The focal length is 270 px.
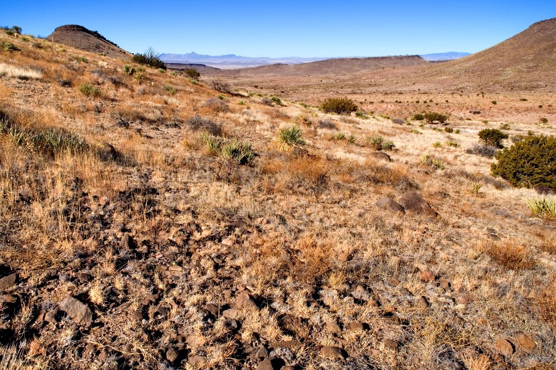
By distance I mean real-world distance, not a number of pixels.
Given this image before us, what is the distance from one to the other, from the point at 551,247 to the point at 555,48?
360 ft

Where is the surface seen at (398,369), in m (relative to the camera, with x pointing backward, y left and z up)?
(-2.59, -1.15, -1.76)

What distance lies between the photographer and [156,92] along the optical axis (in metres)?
16.2

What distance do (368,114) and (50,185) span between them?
1345 inches

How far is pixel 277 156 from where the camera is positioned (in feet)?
29.3

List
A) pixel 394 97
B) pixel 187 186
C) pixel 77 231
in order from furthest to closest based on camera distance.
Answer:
pixel 394 97 > pixel 187 186 > pixel 77 231

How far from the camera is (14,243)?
3248mm

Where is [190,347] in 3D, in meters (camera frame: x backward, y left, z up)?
(-2.54, 0.82, -1.52)

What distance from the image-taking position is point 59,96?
10.6 meters

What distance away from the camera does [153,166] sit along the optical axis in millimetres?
6414

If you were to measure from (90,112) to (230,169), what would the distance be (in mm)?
6260

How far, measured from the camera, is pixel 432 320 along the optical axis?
3.19 meters

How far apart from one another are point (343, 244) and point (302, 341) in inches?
78.6

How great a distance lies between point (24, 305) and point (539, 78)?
89.7m

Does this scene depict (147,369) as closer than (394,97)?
Yes

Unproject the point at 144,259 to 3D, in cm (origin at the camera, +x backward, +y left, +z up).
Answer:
(-357, 176, -98)

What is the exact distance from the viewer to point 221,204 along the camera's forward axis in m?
5.27

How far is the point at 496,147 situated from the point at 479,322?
69.9 ft

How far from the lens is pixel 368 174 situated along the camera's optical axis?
8.38 meters

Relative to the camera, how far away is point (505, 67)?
7575 cm

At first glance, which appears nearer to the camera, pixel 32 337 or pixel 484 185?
pixel 32 337

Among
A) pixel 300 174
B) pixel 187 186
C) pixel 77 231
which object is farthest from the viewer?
pixel 300 174

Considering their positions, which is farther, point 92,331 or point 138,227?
point 138,227
